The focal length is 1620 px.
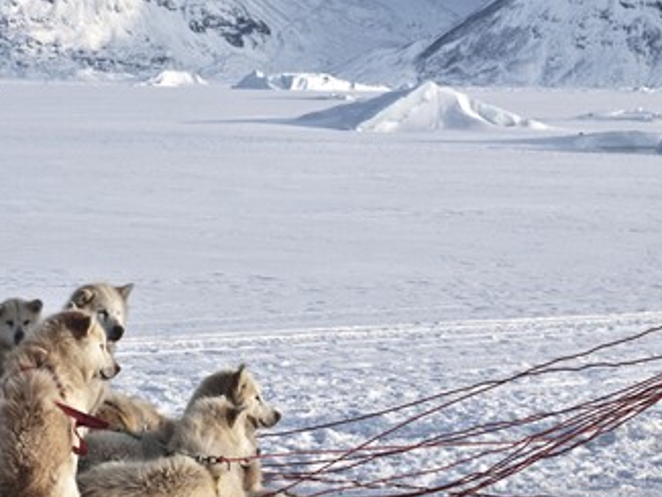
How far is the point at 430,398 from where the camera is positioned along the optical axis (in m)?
9.25

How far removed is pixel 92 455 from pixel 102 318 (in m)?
0.88

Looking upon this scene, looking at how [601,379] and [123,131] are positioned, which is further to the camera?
[123,131]

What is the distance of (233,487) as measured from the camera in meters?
6.59

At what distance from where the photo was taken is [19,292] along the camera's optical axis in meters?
14.1

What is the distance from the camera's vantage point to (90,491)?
252 inches

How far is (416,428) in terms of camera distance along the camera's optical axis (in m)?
8.68

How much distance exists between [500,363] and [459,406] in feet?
5.33

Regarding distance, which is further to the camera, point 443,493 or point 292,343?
point 292,343

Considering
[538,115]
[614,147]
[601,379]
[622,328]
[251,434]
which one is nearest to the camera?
[251,434]

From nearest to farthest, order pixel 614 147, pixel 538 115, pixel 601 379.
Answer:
pixel 601 379 < pixel 614 147 < pixel 538 115

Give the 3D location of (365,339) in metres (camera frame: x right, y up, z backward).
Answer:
(0.25, -0.65, -11.82)

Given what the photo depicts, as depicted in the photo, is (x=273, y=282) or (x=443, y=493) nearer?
(x=443, y=493)

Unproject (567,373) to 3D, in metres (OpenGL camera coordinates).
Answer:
(1.53, -0.81, -10.53)

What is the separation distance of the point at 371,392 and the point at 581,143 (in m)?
35.1

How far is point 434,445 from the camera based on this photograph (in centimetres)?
805

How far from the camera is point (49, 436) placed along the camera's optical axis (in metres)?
5.88

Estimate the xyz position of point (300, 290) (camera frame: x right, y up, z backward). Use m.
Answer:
(-0.27, -0.37, -14.67)

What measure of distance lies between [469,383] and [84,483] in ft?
13.3

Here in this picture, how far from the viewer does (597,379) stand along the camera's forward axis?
1028 centimetres

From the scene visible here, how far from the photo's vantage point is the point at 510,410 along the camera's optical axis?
9.18 meters

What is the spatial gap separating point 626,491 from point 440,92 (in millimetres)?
49358

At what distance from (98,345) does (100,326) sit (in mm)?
124
